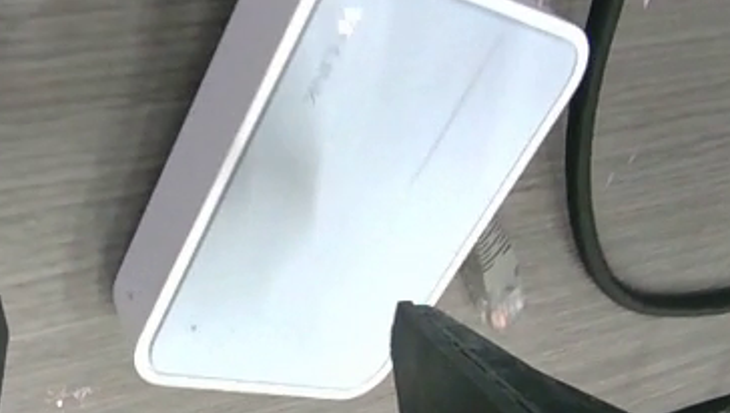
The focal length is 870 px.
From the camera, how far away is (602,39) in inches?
8.44

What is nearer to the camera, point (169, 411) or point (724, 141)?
point (169, 411)

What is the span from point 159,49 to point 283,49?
0.106 feet

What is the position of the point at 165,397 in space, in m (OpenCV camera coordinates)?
(-0.053, 0.050, 0.222)

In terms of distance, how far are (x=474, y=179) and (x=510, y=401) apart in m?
0.10

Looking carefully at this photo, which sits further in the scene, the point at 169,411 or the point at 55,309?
the point at 169,411

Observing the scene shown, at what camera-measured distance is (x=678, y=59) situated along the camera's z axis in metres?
0.25

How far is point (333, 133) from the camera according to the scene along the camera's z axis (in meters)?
0.17

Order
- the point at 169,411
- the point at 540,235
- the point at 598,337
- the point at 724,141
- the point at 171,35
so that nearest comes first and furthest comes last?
the point at 171,35
the point at 169,411
the point at 540,235
the point at 724,141
the point at 598,337

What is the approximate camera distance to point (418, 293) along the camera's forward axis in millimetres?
206

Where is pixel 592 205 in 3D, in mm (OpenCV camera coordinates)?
(65, 0, 269)

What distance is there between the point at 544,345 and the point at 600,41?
0.385ft

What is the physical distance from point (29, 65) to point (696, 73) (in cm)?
18.6

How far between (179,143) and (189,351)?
46 millimetres

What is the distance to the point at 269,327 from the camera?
190 mm

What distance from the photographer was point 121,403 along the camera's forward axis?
21.5cm

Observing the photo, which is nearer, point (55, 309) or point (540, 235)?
point (55, 309)

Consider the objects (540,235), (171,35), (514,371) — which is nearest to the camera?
(514,371)

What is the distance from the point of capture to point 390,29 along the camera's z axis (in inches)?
6.34

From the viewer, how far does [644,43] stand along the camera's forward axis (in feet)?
0.80

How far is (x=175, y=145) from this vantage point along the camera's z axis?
17.2cm

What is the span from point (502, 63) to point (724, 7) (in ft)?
0.34

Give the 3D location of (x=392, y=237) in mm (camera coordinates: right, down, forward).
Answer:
(5, 7, 192)
